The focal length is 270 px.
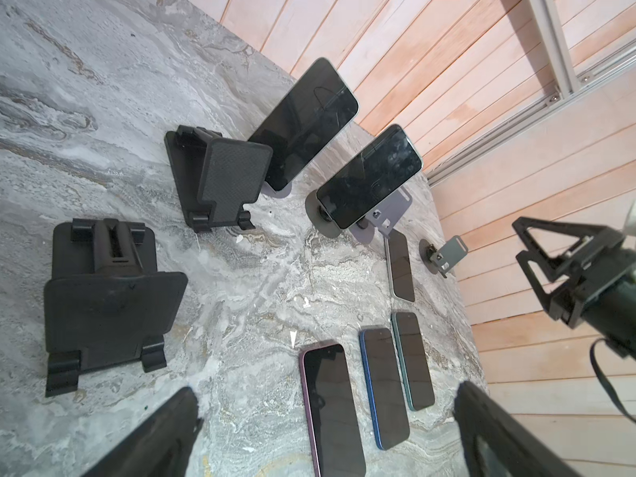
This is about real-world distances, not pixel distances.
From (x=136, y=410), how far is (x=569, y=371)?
2.592ft

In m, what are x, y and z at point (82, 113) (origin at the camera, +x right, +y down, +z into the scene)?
(-0.233, -0.115, 0.276)

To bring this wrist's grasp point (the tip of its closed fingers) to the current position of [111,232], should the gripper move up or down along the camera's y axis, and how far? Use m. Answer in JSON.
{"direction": "up", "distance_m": 0.058}

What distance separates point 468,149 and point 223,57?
2.324 feet

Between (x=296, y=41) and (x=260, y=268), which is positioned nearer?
(x=260, y=268)

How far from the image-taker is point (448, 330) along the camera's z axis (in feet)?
1.912

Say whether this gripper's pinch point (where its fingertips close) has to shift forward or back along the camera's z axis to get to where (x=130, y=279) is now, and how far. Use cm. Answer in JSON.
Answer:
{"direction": "forward", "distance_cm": 6.8}

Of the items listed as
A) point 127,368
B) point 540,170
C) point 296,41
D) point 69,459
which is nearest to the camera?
point 69,459

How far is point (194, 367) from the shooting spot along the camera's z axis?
25.2 cm

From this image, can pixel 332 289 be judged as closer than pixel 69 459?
No

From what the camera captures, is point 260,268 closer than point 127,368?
No

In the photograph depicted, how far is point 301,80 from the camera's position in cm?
31.4

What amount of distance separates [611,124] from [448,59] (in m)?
0.395

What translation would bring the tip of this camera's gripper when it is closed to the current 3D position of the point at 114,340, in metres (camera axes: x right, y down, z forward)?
(-0.144, 0.013, 0.098)

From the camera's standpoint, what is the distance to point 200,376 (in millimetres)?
252

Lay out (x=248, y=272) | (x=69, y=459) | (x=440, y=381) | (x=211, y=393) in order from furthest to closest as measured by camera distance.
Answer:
1. (x=440, y=381)
2. (x=248, y=272)
3. (x=211, y=393)
4. (x=69, y=459)

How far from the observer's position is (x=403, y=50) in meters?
0.564

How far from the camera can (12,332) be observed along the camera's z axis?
0.192 metres

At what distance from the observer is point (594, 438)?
51.1 cm

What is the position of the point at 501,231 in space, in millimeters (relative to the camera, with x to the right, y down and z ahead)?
(505, -17, 721)

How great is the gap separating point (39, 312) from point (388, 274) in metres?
0.462

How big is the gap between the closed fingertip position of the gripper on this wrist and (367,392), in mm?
325

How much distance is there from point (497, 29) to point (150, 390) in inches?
31.11

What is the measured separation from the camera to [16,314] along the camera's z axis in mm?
197

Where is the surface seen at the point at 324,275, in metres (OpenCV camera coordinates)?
(0.011, 0.054, 0.403)

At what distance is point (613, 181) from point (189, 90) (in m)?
0.848

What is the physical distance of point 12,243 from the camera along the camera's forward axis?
0.690 ft
